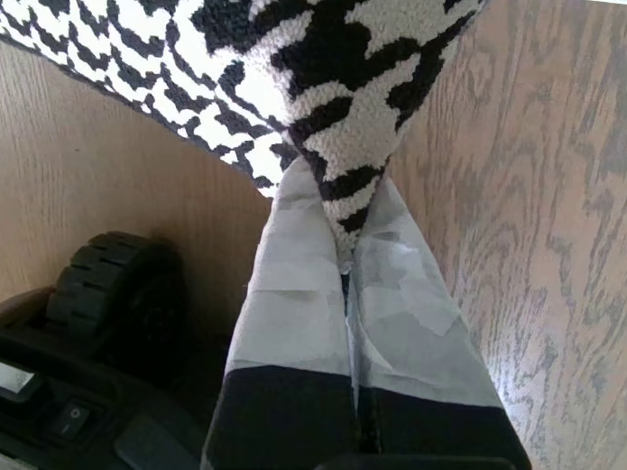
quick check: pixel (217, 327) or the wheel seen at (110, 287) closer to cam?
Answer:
The wheel seen at (110, 287).
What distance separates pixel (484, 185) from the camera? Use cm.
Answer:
41.0 centimetres.
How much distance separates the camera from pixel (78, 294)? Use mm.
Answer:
470 millimetres.
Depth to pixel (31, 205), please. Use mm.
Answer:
578 millimetres.
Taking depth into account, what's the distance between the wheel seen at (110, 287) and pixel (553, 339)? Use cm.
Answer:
35.3 centimetres.
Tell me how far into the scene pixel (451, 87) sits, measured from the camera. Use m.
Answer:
0.379 metres.
